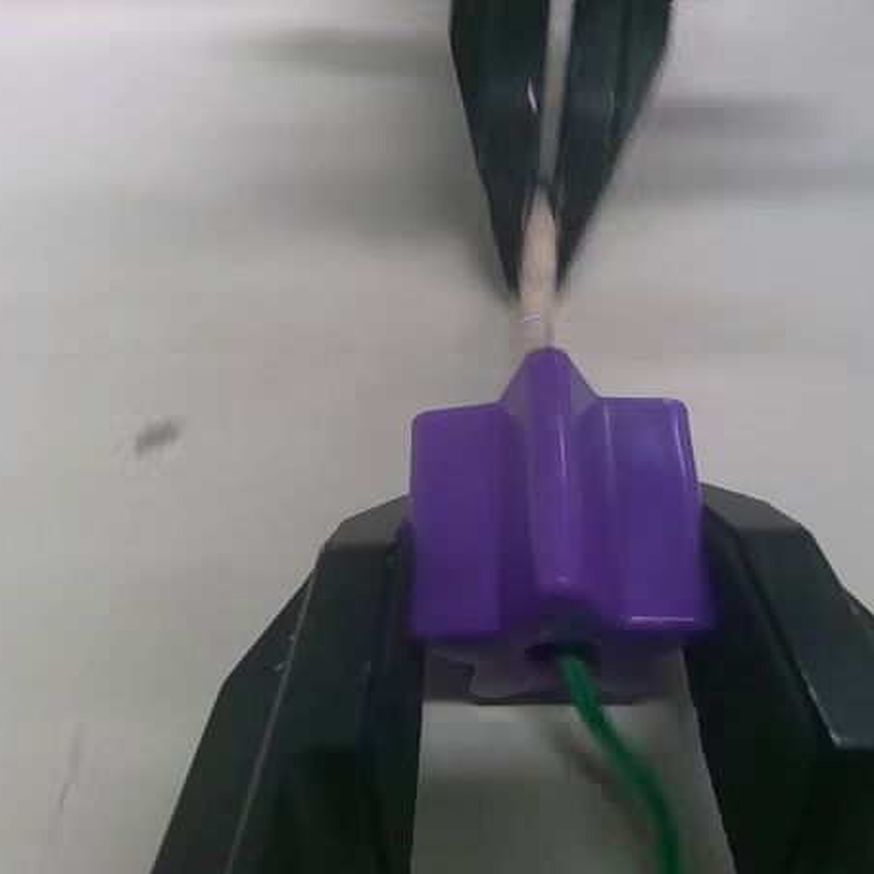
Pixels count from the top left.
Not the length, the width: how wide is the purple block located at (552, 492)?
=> 3.0 cm
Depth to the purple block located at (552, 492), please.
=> 7.4 cm
